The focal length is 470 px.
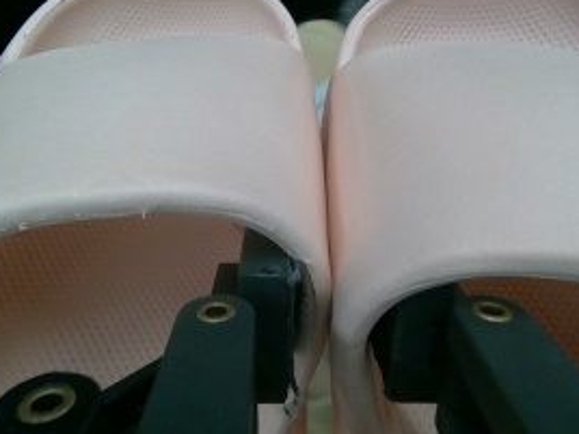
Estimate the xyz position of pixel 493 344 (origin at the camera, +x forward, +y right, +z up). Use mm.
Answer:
(63, 28, -17)

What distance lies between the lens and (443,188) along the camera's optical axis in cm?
7.7

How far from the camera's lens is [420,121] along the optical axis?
88mm

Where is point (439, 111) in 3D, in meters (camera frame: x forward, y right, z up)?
(0.088, 0.028, 0.020)

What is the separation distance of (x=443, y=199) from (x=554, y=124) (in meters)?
0.025

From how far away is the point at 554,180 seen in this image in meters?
0.073

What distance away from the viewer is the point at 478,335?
6.5cm

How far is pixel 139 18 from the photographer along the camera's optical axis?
0.521 feet

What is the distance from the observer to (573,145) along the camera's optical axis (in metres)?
0.078

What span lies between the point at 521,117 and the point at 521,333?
39 millimetres

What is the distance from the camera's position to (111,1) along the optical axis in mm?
155

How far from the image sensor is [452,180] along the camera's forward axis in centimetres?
7.7

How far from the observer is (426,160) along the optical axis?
3.21 inches

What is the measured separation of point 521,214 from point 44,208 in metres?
0.073

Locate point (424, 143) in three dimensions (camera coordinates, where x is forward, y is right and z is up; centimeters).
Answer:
(8.4, 2.4, 1.3)
